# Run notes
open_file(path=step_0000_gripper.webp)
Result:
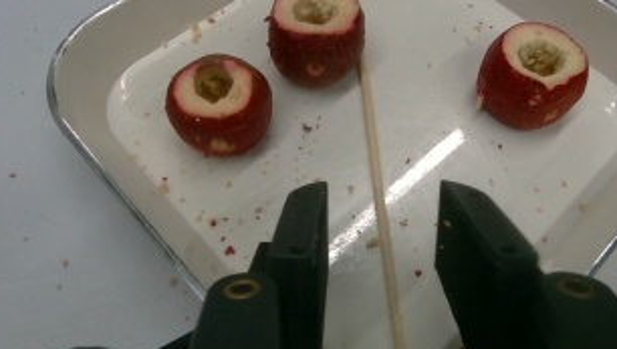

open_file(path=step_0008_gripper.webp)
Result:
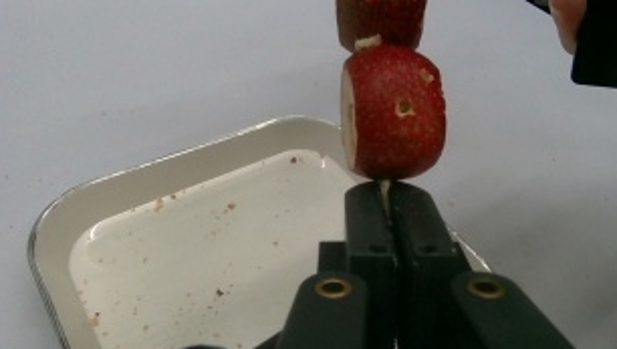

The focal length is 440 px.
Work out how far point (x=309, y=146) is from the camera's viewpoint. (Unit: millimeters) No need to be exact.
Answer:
243
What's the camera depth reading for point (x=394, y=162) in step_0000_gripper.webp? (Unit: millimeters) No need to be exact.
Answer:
131
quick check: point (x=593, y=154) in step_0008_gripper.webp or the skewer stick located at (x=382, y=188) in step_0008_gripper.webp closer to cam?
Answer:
skewer stick located at (x=382, y=188) in step_0008_gripper.webp
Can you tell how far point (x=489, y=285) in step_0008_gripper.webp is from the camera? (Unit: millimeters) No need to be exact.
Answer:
64
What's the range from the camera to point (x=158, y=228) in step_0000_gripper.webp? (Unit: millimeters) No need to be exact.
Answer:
117
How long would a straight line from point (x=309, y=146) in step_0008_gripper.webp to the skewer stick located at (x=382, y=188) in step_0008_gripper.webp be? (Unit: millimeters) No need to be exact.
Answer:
154
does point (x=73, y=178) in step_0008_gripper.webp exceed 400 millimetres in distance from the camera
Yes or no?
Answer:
no
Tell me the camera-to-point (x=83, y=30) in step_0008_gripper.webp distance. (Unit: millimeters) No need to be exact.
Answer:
304
